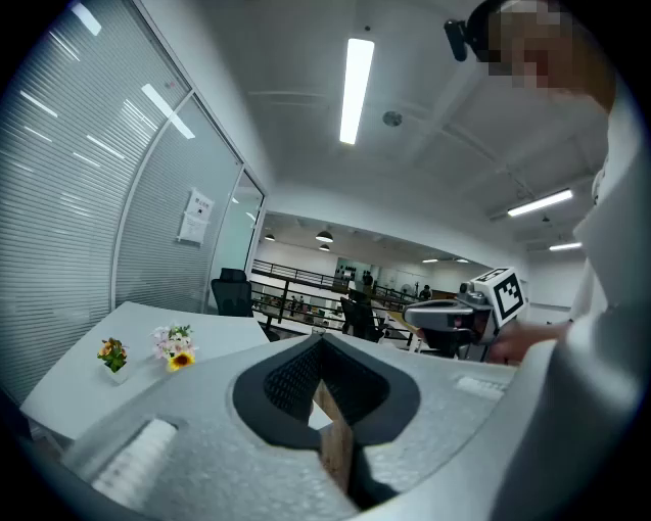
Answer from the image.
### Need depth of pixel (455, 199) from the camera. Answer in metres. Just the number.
2.96

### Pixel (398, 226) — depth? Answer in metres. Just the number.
2.88

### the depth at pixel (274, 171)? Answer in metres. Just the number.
2.64

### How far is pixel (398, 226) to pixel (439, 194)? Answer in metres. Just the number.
1.47

